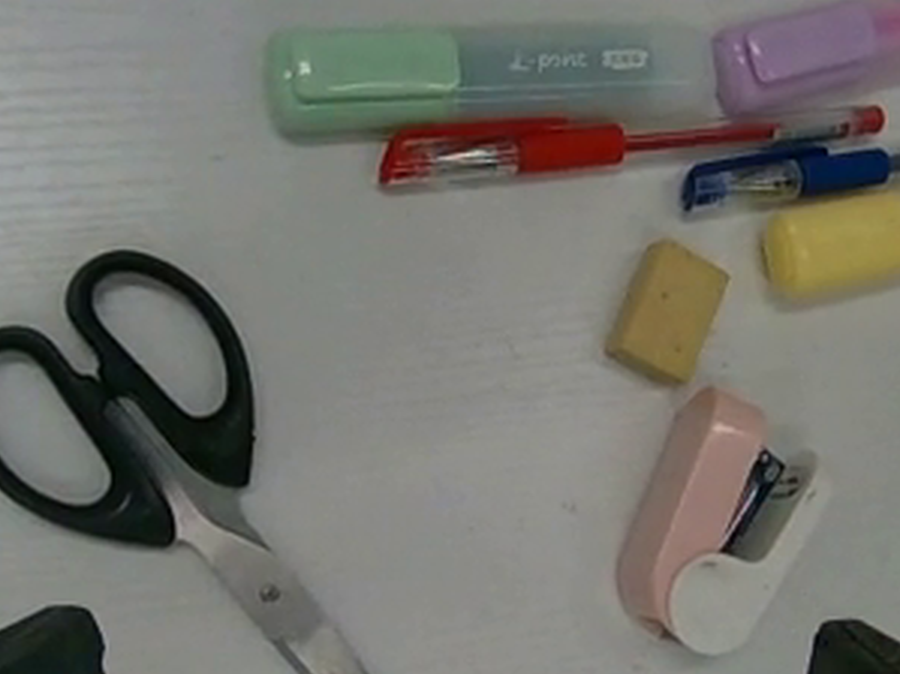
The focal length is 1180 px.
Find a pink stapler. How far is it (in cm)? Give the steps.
Position in the image: (714, 516)
Opposite edges: (656, 634), (766, 433)
Span in pixels = √((766 − 656)² + (634 − 433)²) = 229 px
Physical span ≈ 5.9 cm
Distance from the camera = focal length × physical span ÷ span in pixels = 1180 × 5.9 ÷ 229 = 30.4 cm
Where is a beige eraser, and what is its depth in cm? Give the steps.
Position in the image: (669, 311)
Opposite edges: (643, 374), (692, 251)
Span in pixels = √((692 − 643)² + (374 − 251)²) = 132 px
Physical span ≈ 3.5 cm
Distance from the camera = focal length × physical span ÷ span in pixels = 1180 × 3.5 ÷ 132 = 31.3 cm
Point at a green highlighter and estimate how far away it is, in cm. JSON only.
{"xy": [462, 67], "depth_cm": 28.4}
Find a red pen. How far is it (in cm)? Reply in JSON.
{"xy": [594, 145], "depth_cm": 30.2}
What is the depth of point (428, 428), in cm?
29.8
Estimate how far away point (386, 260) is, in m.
0.294
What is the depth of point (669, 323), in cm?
30.6
